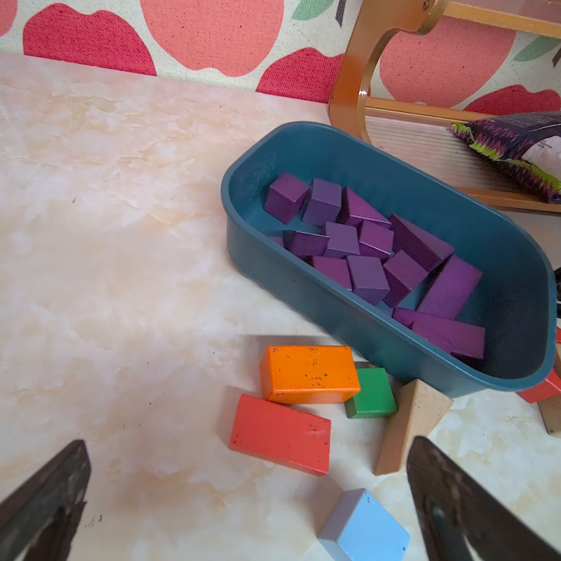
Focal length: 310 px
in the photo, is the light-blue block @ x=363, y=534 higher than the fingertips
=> no
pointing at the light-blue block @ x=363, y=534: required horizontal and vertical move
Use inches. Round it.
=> right by 2, then down by 4
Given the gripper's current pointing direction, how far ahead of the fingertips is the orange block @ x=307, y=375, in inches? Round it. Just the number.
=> 4
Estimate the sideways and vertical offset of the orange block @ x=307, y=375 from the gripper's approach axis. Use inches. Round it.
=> right by 2, then down by 2
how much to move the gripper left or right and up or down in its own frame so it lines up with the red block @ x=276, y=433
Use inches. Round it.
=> right by 1, then down by 3
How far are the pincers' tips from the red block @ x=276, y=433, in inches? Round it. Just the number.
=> 4
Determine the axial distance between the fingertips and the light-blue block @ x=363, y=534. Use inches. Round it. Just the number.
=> 1
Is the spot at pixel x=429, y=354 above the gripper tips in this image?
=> yes
